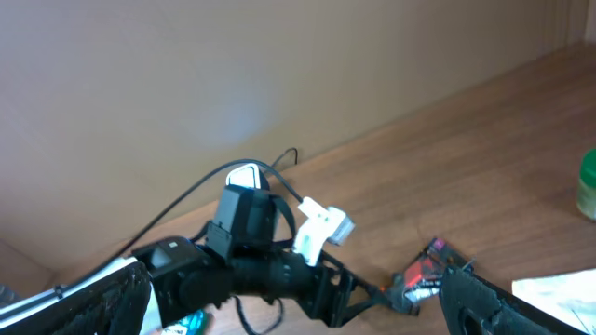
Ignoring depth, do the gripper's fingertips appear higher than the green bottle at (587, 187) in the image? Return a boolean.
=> False.
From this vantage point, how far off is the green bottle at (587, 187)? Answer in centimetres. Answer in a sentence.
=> The distance between the lens and the green bottle at (587, 187) is 36.6 centimeters.
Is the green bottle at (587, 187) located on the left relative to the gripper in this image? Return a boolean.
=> false
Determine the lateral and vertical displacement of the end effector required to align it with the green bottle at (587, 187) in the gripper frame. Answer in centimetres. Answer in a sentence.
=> To line the gripper up with the green bottle at (587, 187) in its own frame, it should move 35.5 centimeters to the right and 10.4 centimeters down.
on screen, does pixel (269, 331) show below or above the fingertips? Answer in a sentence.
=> Pixel (269, 331) appears below the fingertips in the image.
